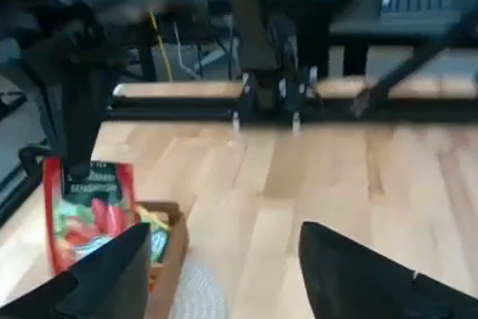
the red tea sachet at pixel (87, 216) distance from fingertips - 135 mm.
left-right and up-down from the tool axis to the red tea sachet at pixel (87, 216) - 65 mm left and 45 mm down.
